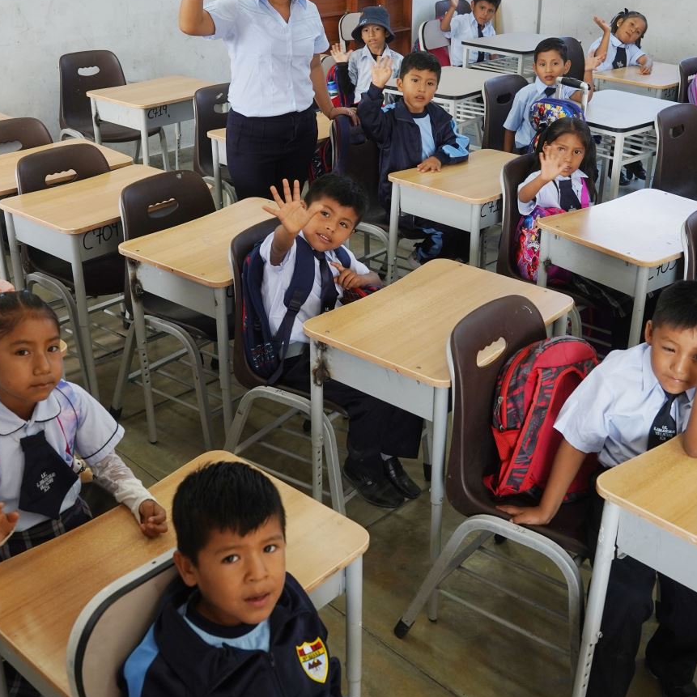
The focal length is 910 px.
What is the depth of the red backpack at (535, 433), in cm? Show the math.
Edges: (566, 335), (496, 496)
Real size ≈ 38.8 cm
Size in the image = √((566 − 496)² + (496 − 335)²) = 176 px
Distance = focal length × real size / size in the image = 910 × 38.8 / 176 = 200.6 cm
